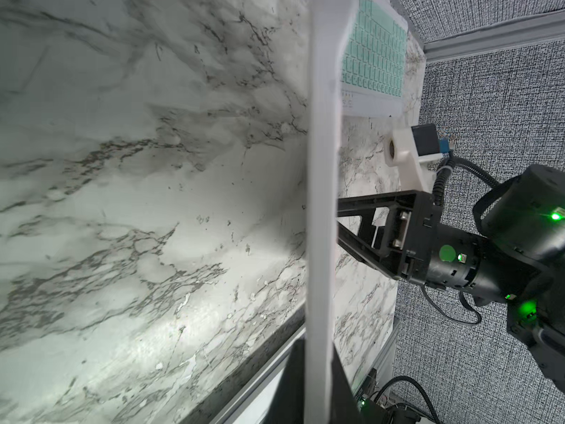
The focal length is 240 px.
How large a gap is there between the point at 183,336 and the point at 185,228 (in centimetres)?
7.9

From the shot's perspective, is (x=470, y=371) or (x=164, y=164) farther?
(x=470, y=371)

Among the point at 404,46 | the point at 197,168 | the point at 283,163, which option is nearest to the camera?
the point at 197,168

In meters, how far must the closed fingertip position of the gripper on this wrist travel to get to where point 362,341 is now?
0.491

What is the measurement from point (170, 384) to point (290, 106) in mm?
243

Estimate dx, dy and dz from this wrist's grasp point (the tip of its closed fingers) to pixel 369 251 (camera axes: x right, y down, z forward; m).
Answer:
(0.054, -0.025, 0.074)

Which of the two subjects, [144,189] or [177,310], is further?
[177,310]

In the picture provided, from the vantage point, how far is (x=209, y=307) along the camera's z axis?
203 mm

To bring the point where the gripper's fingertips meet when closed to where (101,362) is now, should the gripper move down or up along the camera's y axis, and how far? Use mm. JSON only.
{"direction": "down", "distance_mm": 32}

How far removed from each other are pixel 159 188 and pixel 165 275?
0.057 m

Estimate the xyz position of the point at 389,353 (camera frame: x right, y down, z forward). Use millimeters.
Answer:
(329, 405, 683)

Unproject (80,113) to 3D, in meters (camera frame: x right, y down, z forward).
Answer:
(-0.099, -0.046, 0.131)

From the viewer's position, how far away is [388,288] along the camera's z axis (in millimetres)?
582

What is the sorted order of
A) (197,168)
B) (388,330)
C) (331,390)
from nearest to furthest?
(331,390) < (197,168) < (388,330)

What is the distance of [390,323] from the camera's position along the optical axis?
0.648 m

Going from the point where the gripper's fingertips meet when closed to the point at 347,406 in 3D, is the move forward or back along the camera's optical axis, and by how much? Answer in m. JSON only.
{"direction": "back", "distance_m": 0.035}

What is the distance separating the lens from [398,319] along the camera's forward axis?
29.14 inches

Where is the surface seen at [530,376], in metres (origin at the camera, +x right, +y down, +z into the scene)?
(0.625, 0.387, 0.519)

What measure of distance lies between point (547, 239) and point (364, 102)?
0.264 metres

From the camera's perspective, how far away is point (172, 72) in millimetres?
158

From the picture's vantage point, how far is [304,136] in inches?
10.18

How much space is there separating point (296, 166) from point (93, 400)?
8.74 inches

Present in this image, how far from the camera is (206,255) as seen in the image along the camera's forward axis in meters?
0.194

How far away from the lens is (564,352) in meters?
0.150

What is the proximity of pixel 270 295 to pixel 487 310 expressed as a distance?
0.655m

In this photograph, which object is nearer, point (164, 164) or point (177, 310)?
point (164, 164)

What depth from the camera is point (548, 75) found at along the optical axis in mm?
435
